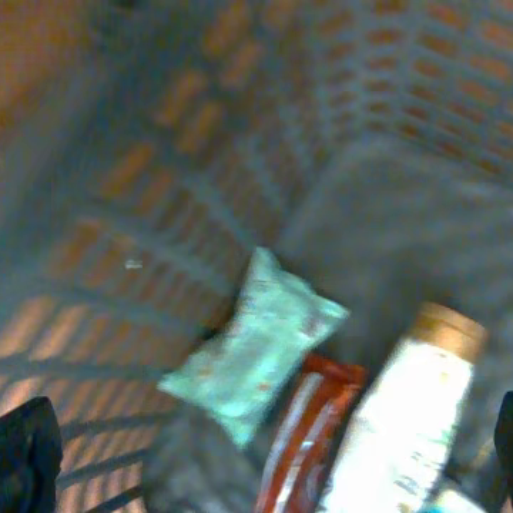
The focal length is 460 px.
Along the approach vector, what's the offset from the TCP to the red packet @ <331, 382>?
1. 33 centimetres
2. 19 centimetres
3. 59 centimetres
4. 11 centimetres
2. 19 centimetres
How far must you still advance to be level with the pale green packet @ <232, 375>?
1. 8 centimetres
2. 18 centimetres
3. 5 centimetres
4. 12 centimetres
2. 18 centimetres
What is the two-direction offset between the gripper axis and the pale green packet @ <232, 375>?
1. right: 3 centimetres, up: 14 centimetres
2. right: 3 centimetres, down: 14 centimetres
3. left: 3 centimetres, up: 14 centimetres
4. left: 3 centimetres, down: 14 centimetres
4. left: 3 centimetres, down: 14 centimetres
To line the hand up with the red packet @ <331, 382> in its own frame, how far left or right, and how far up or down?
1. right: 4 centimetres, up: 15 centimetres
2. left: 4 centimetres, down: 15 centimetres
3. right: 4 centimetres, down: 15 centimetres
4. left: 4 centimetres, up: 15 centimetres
3. right: 4 centimetres, down: 15 centimetres
